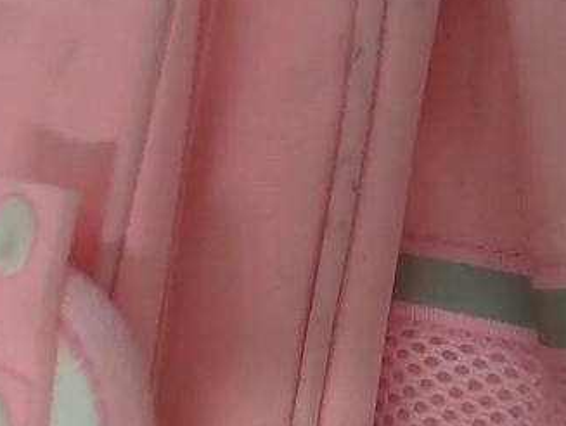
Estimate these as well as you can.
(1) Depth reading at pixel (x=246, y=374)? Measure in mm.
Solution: 111 mm
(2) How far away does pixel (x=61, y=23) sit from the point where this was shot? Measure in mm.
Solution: 122 mm
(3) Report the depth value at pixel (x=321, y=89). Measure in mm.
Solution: 114 mm
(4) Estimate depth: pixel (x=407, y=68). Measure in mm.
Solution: 114 mm
